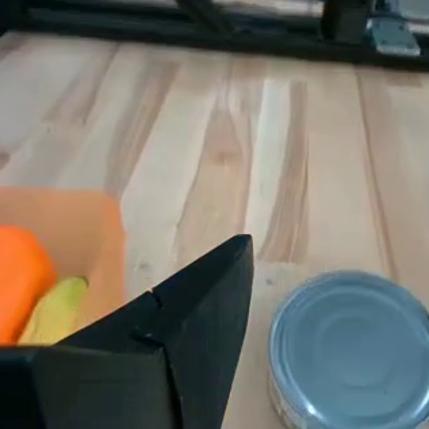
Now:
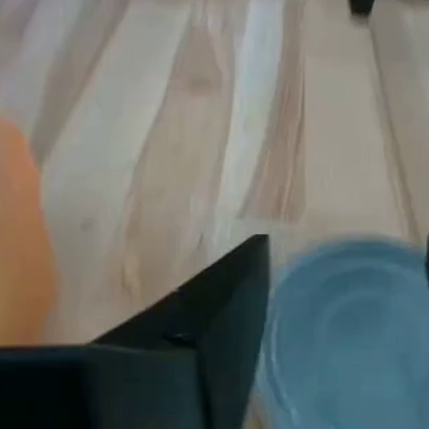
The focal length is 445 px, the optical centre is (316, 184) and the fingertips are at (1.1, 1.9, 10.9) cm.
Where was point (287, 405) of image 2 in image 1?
[302, 400]
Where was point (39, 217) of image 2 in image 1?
[122, 261]
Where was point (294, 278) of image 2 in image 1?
[298, 301]
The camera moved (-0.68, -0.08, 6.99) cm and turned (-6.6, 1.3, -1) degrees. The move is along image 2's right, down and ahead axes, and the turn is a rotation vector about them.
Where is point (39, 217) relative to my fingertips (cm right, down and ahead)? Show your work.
Same point in image 1: (122, 261)
Lens distortion: small
With the camera's turn undone = (122, 261) rotated by (6.6, -1.3, 1) degrees = (112, 206)
Disparity in x = 112 - 39 = 73 px
Pixels from centre = 112 - 316 = -204 px
Depth = (focal length * move right - pixels from centre * move ahead) / disparity = (445 * (-0.68) - (-204) * 6.99) / 73 = (-302.6 - (-1425.96)) / 73 = 1123.36 / 73 = 15.4 cm
Right of the camera = (x - centre x) * depth / focal length = (39 - 316) * 15.4 / 445 = -9.6 cm
Down from the camera = (y - centre y) * depth / focal length = (217 - 184) * 15.4 / 445 = 1.1 cm
Offset = (right, down, depth) - fingertips = (-9.6, 1.1, 15.4) - (1.1, 1.9, 10.9) = (-10.7, -0.8, 4.5) cm
Between the fingers? no
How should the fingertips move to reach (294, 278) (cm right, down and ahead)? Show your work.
Same point in image 1: (298, 301)
Lens distortion: small
With the camera's turn undone = (298, 301) rotated by (6.6, -1.3, 1) degrees = (287, 247)
Disparity in y = 247 - 278 = -31 px
Pixels from centre = 247 - 184 = 63 px
Depth = (focal length * move down - pixels from centre * move ahead) / disparity = (445 * (-0.08) - 63 * 6.99) / (-31) = (-35.6 - 440.37) / (-31) = -475.97 / (-31) = 15.4 cm
Right of the camera = (x - centre x) * depth / focal length = (294 - 316) * 15.4 / 445 = -0.8 cm
Down from the camera = (y - centre y) * depth / focal length = (278 - 184) * 15.4 / 445 = 3.3 cm
Offset = (right, down, depth) - fingertips = (-0.8, 3.3, 15.4) - (1.1, 1.9, 10.9) = (-1.9, 1.4, 4.5) cm
Between the fingers? no
